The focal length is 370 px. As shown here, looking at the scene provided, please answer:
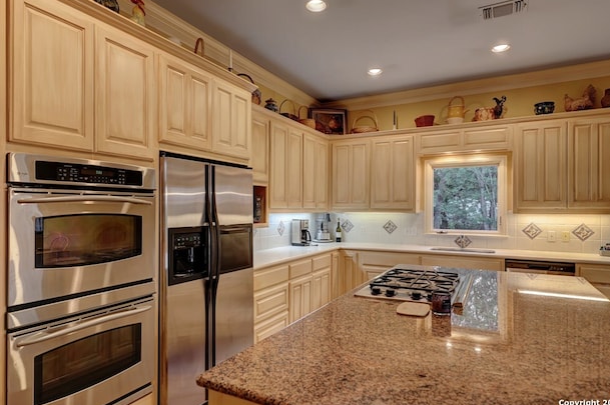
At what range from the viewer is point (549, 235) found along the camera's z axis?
3.88m

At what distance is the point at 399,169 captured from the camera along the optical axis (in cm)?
433

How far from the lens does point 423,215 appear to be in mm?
4532

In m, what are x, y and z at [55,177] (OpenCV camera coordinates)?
(-1.07, -0.11, 1.57)

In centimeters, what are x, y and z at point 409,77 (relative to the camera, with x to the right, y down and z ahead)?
(114, -137, 403)

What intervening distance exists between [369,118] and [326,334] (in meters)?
3.92

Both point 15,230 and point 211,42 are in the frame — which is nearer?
point 15,230

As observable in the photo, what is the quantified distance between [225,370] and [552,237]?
158 inches

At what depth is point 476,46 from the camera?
3.25 m

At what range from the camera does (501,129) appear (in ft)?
12.6

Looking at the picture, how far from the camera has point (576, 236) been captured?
377 centimetres

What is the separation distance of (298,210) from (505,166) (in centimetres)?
237

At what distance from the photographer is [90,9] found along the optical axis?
1.74 metres

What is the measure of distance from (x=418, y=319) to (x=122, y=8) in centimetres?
264

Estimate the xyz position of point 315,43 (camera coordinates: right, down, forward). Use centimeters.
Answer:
(9, -138, 319)

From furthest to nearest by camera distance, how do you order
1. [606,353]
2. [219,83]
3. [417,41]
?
[417,41], [219,83], [606,353]

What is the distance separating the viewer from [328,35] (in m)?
3.04

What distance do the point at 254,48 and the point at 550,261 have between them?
3336mm

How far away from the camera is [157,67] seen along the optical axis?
6.86 feet

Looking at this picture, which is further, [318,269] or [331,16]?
[318,269]

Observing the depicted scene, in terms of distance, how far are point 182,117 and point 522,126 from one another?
3.33 m

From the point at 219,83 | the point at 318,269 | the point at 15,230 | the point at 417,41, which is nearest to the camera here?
the point at 15,230

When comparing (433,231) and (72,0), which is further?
(433,231)
